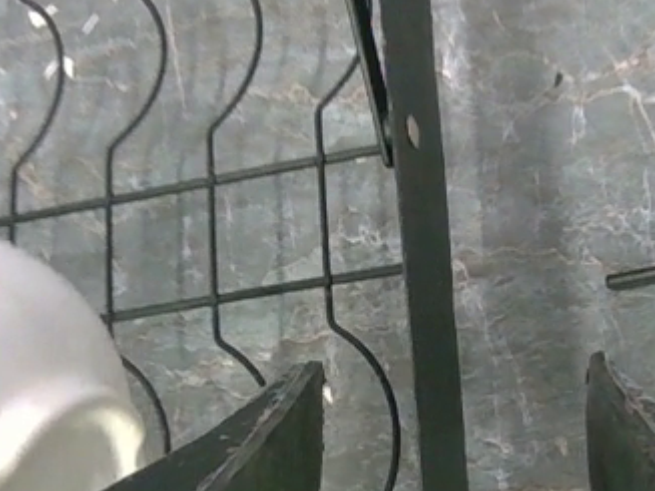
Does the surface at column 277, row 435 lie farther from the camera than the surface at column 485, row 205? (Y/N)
N
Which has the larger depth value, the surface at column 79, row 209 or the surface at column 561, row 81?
Looks like the surface at column 79, row 209.
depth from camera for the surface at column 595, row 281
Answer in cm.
24.2 cm from the camera.
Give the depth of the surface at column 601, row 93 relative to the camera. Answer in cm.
The camera is 25.4 cm from the surface at column 601, row 93.
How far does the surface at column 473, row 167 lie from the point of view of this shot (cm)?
26.4 cm.
